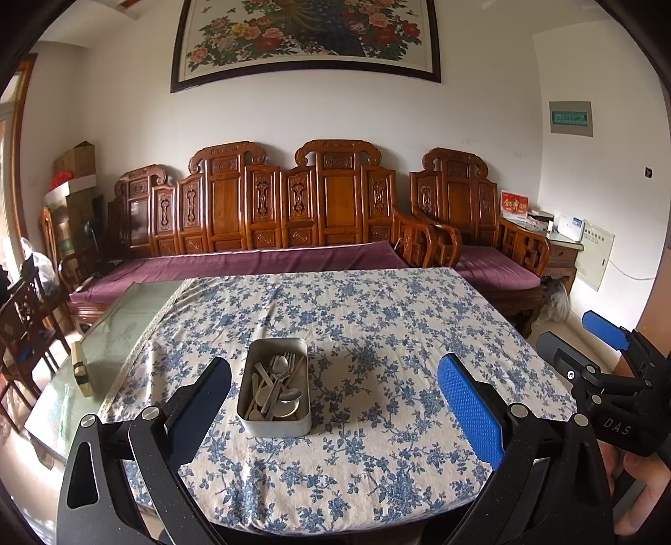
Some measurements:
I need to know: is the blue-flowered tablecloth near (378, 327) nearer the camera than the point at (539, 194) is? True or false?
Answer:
True.
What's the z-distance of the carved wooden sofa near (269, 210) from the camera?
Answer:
148.0 cm or so.
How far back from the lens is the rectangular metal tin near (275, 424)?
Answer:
Estimated at 35.0 cm.
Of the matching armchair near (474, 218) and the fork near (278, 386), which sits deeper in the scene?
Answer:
My answer is the matching armchair.
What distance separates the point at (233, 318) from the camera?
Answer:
Close to 68.2 cm.
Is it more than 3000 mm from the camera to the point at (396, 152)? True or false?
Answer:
False.
